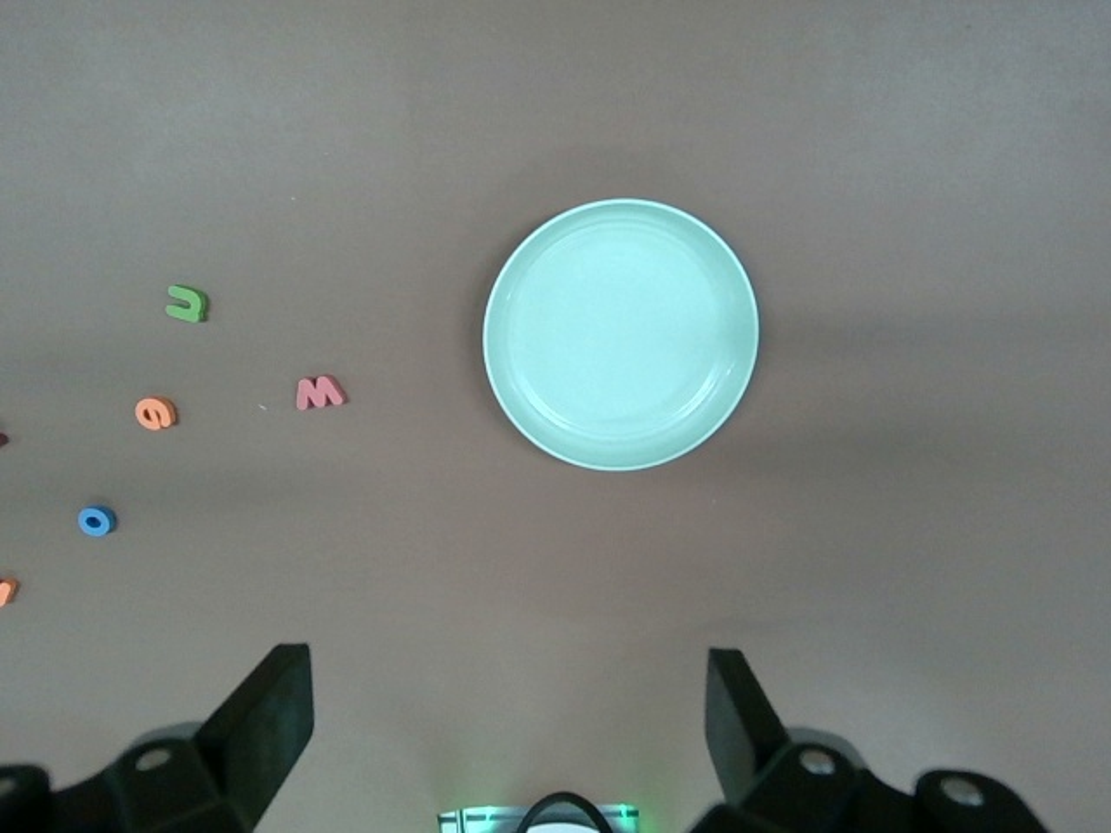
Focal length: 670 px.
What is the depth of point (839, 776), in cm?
10.0
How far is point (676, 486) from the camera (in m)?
0.55
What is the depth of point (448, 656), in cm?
59.8
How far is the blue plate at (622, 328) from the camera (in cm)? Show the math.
Physical size: about 19.7 cm
Opposite edges: (483, 334), (757, 334)
Size in the image = 757 - 483 = 274 px
Distance from the camera = focal length * physical size / size in the image = 670 * 19.7 / 274 = 48.2 cm
